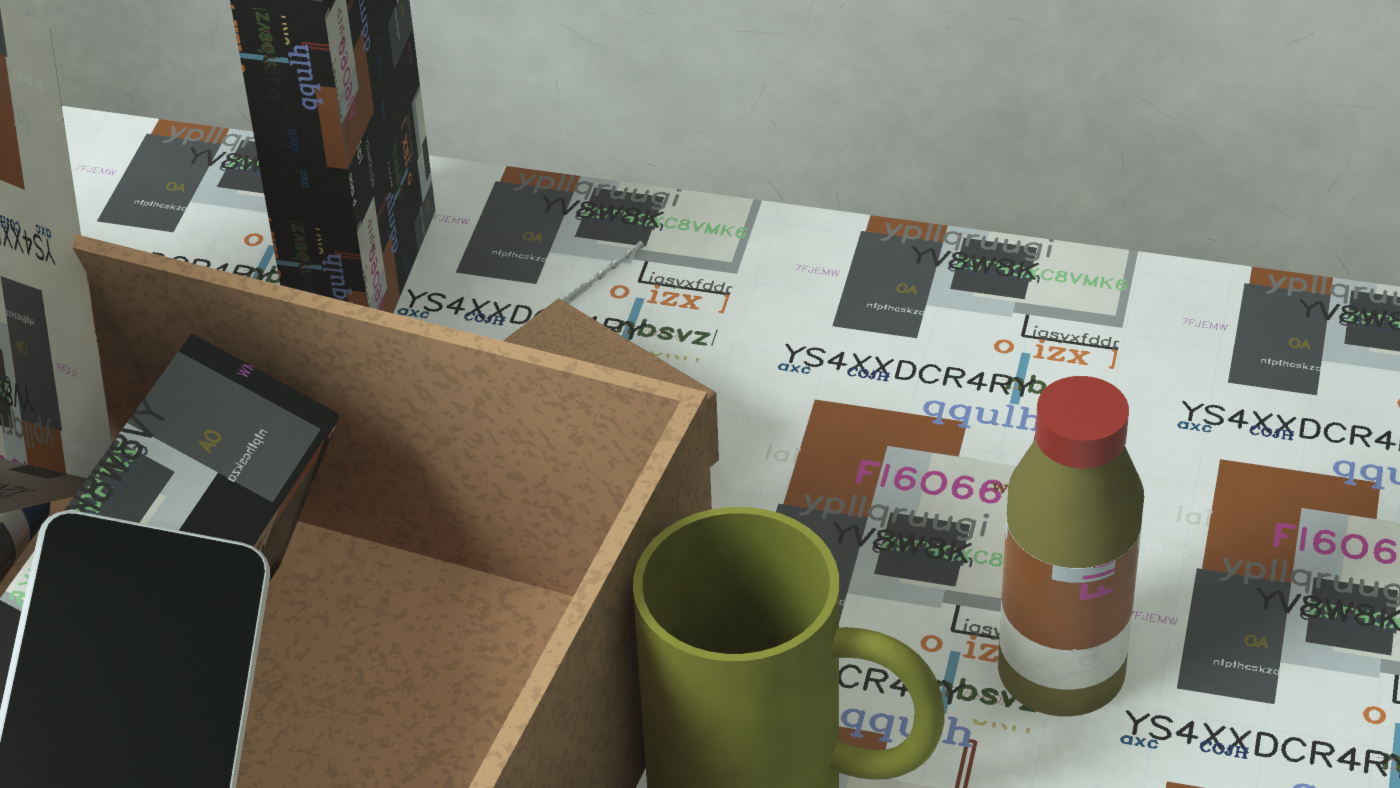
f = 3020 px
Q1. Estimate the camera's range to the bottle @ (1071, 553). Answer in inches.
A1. approx. 39.5 inches

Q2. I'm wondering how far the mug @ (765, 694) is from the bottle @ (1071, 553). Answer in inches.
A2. approx. 4.7 inches

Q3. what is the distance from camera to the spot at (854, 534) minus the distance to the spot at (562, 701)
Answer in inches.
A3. approx. 7.3 inches

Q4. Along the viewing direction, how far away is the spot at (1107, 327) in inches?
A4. approx. 47.4 inches

